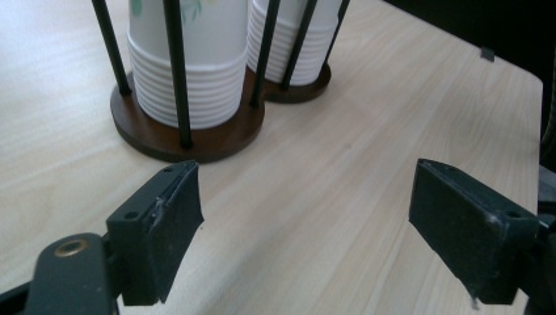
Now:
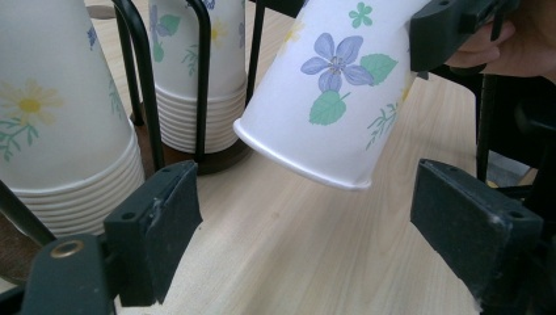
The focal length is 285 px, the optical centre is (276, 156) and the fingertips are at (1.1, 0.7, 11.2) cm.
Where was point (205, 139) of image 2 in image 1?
[293, 68]
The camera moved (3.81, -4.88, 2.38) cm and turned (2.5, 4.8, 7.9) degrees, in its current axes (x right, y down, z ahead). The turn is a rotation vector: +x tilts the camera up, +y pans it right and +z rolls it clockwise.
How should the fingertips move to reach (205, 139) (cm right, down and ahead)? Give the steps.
In image 1: (293, 68)
Lens distortion: small
With the camera's turn undone = (293, 68) rotated by (-2.5, -4.8, -7.9) degrees = (258, 82)
Disparity in y = 82 − 139 = -57 px
Pixels from centre = 82 − 156 = -74 px
Depth = (focal length × move down − pixels from centre × move ahead) / disparity = (285 × (-4.88) − (-74) × 2.38) / (-57) = (-1390.8 − (-176.12)) / (-57) = -1214.68 / (-57) = 21.3 cm
Right of the camera = (x − centre x) × depth / focal length = (205 − 276) × 21.3 / 285 = -5.3 cm
Down from the camera = (y − centre y) × depth / focal length = (139 − 156) × 21.3 / 285 = -1.3 cm
From the fingertips = (right, down, depth) − fingertips = (-5.3, -1.3, 21.3) − (1.1, 0.7, 11.2) = (-6.4, -2.0, 10.1) cm
Between the fingers? no
